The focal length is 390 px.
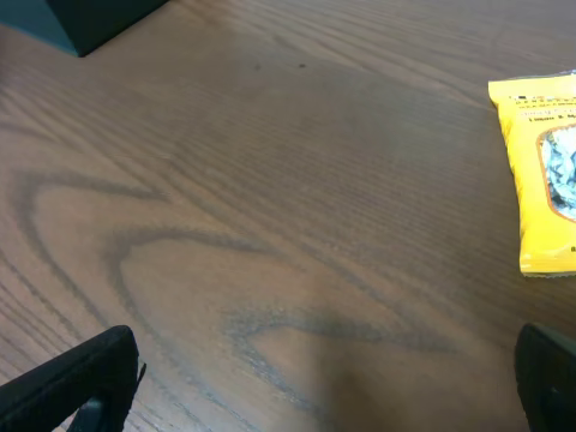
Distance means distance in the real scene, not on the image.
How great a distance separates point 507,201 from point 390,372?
0.422ft

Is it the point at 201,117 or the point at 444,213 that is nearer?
the point at 444,213

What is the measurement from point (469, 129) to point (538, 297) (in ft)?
0.417

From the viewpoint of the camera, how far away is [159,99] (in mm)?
324

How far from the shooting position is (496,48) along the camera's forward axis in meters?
0.314

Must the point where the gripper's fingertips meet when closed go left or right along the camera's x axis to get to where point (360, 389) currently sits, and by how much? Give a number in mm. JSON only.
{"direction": "right", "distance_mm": 27}

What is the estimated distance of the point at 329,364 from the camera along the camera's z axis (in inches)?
7.50

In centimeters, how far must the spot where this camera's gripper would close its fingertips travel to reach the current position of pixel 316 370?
10.3

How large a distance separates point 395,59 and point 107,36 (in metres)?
0.268

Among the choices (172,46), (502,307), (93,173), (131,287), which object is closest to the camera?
(502,307)

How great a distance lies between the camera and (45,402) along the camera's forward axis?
2.80 inches

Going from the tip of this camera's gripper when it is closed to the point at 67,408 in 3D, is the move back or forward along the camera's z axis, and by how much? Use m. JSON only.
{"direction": "back", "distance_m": 0.018}

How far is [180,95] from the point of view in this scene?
1.059 ft

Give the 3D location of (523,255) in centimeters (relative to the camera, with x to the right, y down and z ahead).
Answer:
(12.1, 2.0, 19.0)

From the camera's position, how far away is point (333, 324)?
20.1 centimetres

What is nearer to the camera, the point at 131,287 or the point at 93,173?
the point at 131,287

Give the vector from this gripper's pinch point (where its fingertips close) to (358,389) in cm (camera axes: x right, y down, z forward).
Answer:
(2.6, 4.8, 8.7)

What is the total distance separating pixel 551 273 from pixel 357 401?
11.9 cm

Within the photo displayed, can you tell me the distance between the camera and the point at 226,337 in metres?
0.205

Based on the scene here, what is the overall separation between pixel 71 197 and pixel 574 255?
0.995 feet

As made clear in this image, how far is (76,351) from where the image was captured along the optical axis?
0.082 meters

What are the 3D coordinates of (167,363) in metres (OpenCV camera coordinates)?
(-0.060, 0.074, 0.202)

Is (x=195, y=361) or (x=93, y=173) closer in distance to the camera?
(x=195, y=361)

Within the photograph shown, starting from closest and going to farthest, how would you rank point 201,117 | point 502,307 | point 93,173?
1. point 502,307
2. point 93,173
3. point 201,117

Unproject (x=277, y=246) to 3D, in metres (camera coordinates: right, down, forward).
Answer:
(-0.005, 0.018, 0.231)

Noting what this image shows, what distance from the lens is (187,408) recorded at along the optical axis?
0.188 m

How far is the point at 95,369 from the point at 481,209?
0.711 feet
